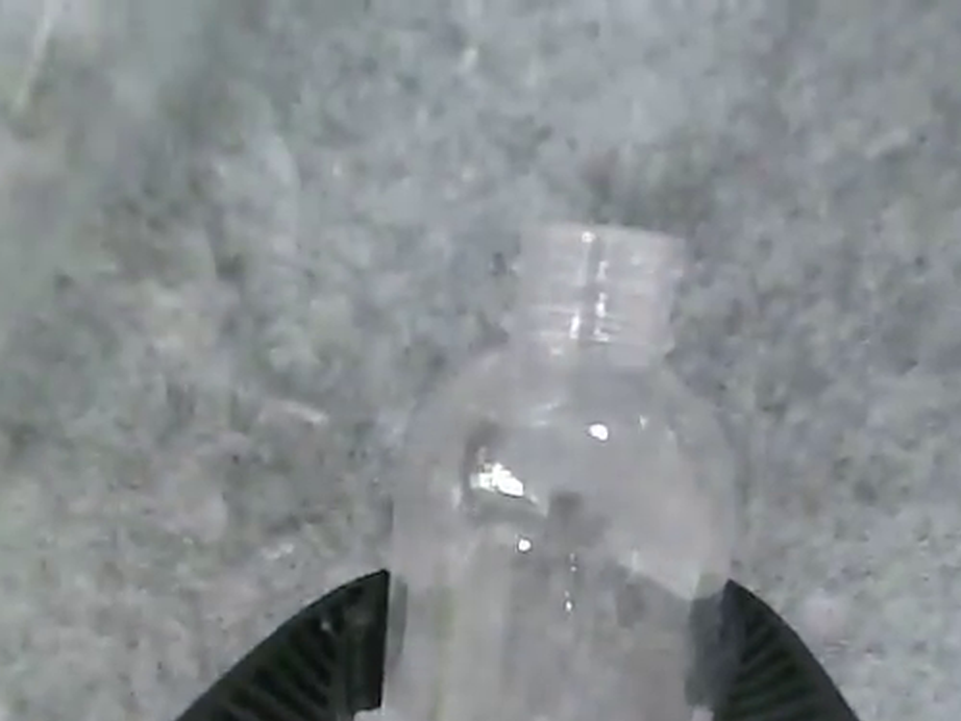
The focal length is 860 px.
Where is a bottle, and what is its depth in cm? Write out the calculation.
Location: (566, 489)
Edge pixels: (392, 568), (722, 588)
Apparent size = √((722 − 392)² + (588 − 568)²) = 331 px
Actual size ≈ 4.8 cm
Distance = focal length × actual size ÷ apparent size = 860 × 4.8 ÷ 331 = 12.5 cm
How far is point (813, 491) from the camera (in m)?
0.132
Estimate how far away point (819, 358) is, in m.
0.124
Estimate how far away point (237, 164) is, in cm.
10.9
